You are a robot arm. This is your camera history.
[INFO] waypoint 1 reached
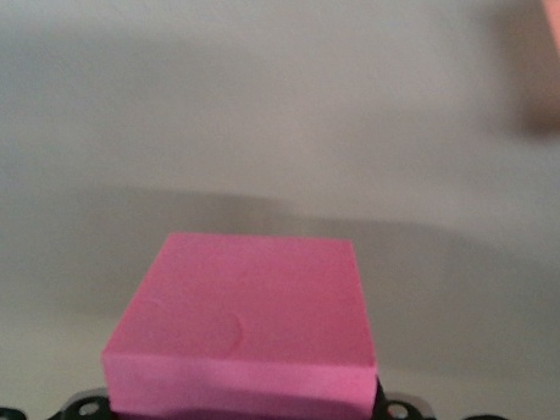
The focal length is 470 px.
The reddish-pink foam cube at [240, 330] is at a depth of 114 millimetres.
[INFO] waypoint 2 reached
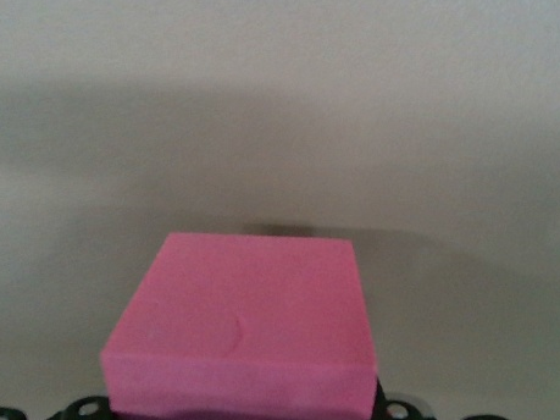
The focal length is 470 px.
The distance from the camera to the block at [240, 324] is 115 millimetres.
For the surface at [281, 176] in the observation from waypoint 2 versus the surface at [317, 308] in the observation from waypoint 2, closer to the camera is the surface at [317, 308] in the observation from waypoint 2.
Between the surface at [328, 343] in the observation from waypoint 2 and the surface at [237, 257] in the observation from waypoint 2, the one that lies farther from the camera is the surface at [237, 257] in the observation from waypoint 2.
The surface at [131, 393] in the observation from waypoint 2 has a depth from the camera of 108 millimetres.
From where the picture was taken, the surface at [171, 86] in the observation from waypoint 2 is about 167 millimetres away.
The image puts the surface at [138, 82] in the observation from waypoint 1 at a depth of 200 millimetres.
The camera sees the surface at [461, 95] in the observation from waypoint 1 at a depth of 187 millimetres.
